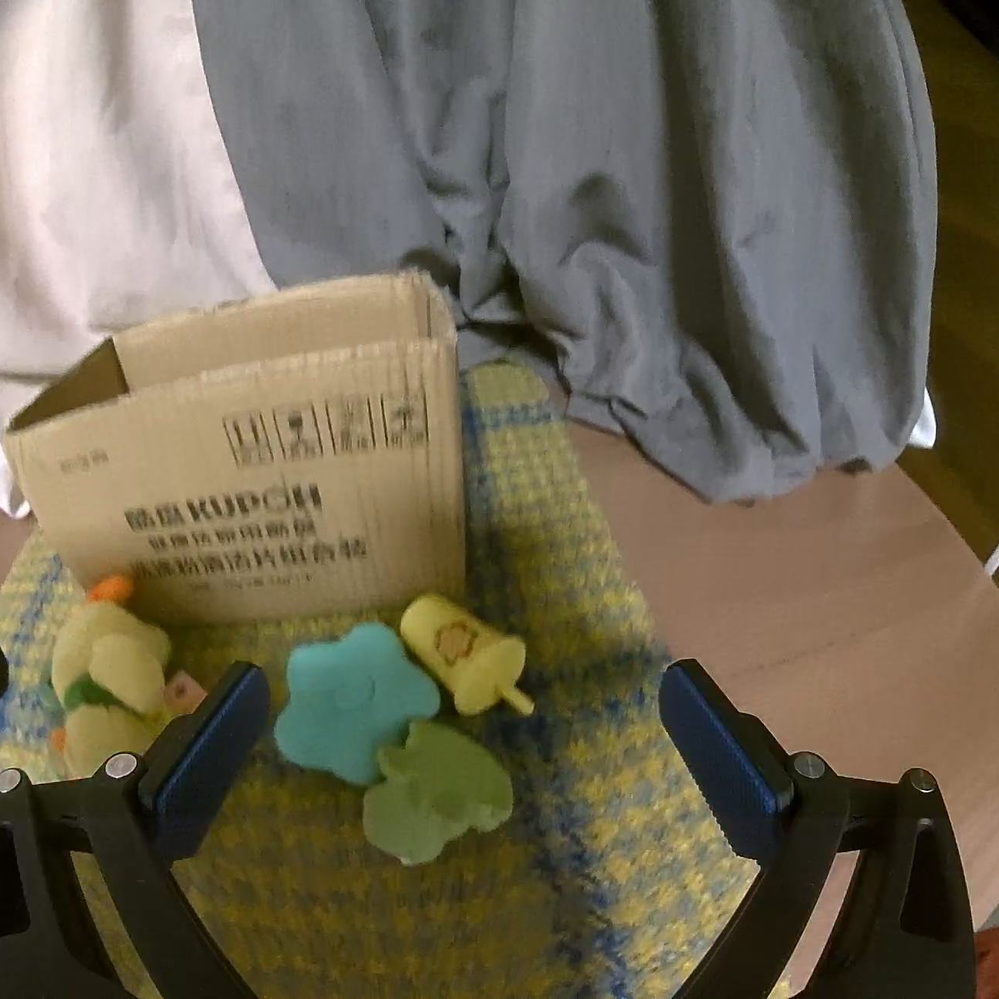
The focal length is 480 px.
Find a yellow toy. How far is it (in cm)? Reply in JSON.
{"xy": [479, 664], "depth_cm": 19.7}
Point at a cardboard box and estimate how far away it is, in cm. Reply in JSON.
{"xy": [266, 456], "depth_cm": 18.2}
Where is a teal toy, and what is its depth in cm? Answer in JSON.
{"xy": [356, 688], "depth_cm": 20.2}
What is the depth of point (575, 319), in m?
0.39
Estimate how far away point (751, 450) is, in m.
0.29
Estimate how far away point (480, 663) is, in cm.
19.8
